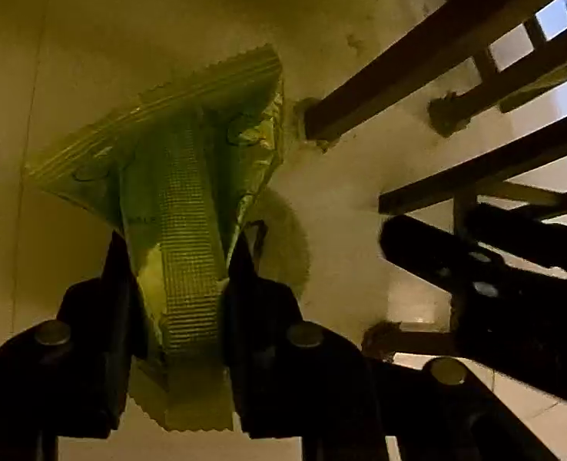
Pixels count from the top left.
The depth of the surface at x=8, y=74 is 0.475 m.
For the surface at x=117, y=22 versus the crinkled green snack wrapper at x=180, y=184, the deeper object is the surface at x=117, y=22.
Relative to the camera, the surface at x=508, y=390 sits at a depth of 0.789 m.
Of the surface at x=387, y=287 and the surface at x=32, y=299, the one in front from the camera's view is the surface at x=32, y=299.
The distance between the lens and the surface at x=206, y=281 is 0.101 m.
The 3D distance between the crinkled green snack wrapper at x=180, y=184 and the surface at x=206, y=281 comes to 0.025 m.
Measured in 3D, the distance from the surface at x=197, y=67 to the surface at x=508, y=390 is 0.786 m.
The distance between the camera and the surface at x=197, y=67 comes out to 0.582 m.
